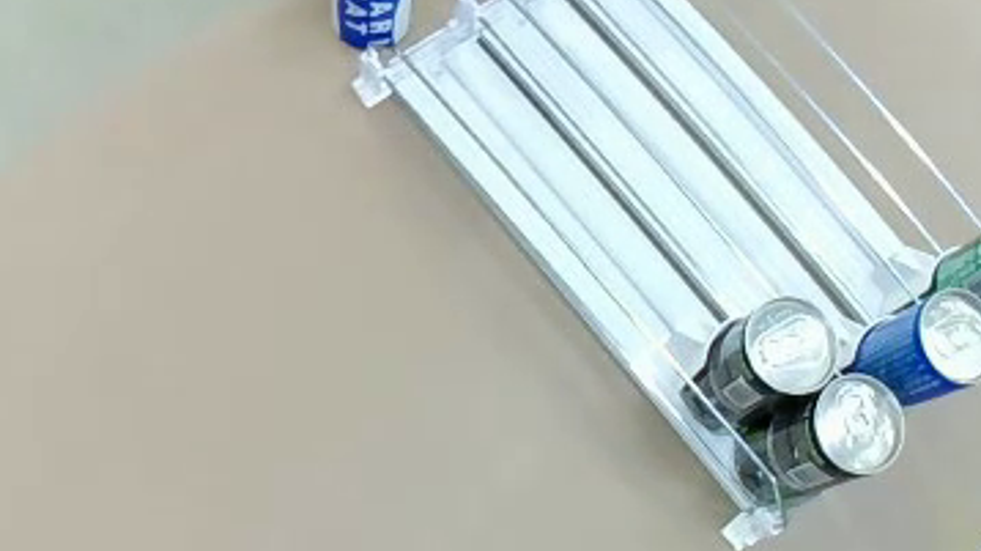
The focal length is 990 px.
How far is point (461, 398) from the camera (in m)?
0.581
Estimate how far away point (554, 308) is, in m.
0.604
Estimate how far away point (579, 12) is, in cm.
65.3
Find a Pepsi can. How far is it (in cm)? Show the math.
Position in the image: (935, 346)
Edge pixels: (906, 310), (947, 391)
Size in pixels = √((947 − 906)² + (391 − 310)²) = 91 px
Physical size ≈ 4.8 cm
Depth = focal length × physical size / size in pixels = 990 × 4.8 / 91 = 52.2 cm
